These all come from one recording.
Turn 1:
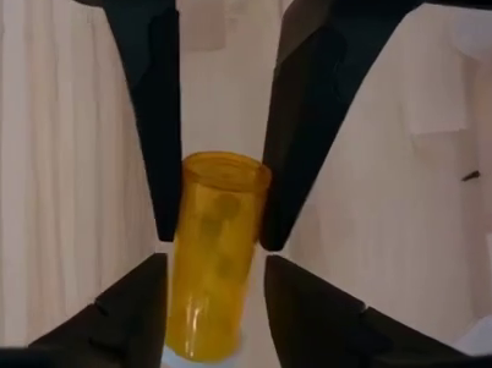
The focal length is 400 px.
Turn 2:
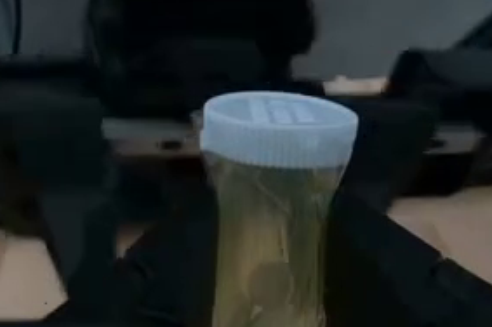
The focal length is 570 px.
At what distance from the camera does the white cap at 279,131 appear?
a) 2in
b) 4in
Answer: b
